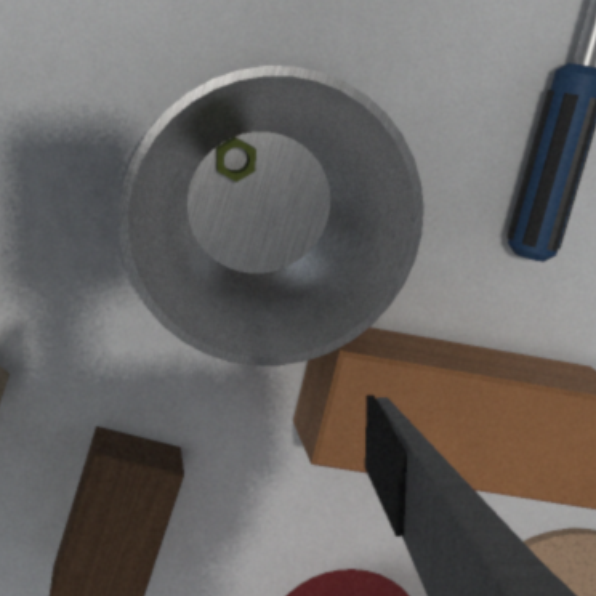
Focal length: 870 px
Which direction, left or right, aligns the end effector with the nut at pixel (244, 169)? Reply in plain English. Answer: It's right for the nut at pixel (244, 169).
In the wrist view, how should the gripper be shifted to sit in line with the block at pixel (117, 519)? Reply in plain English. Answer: The offset is 1.8 centimetres left and 10.0 centimetres down.
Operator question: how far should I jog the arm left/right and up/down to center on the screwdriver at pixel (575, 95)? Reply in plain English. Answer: Go 13.4 centimetres right and 4.6 centimetres up.
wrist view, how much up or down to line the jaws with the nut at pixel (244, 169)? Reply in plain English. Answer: It's 2.1 centimetres up.
